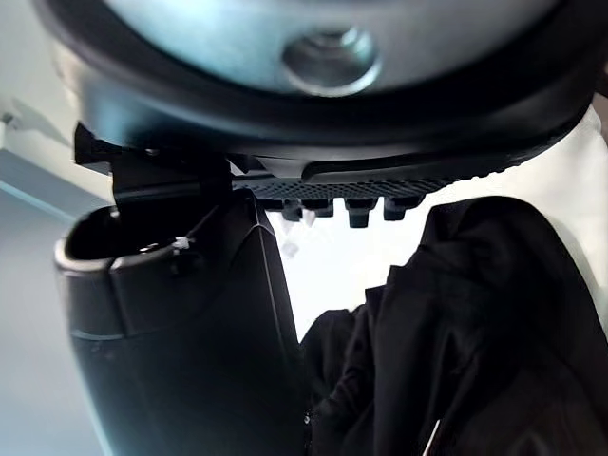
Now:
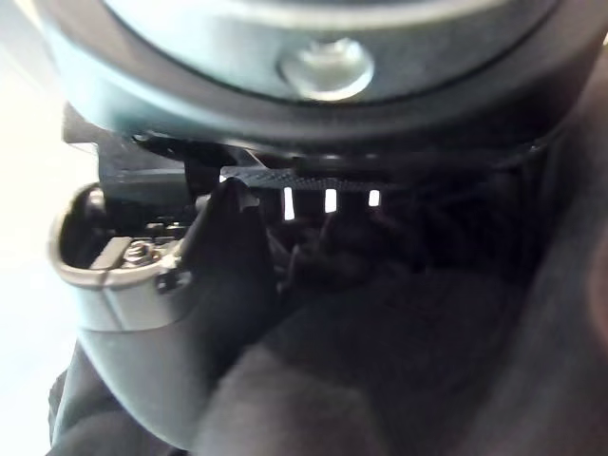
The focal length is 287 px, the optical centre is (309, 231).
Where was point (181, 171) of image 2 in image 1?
moved
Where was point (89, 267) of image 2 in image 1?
on the gripper
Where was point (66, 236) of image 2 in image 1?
on the gripper
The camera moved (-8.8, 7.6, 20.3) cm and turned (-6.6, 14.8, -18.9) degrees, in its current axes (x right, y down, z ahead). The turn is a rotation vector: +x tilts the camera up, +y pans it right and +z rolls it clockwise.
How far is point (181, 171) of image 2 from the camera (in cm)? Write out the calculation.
Match in image 1: it moved, so can't triangulate
Depth by eye ~ 6.8 cm
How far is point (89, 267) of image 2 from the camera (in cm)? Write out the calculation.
Match in image 1: it moves with the camera, so can't triangulate
Depth by eye ~ 5.4 cm
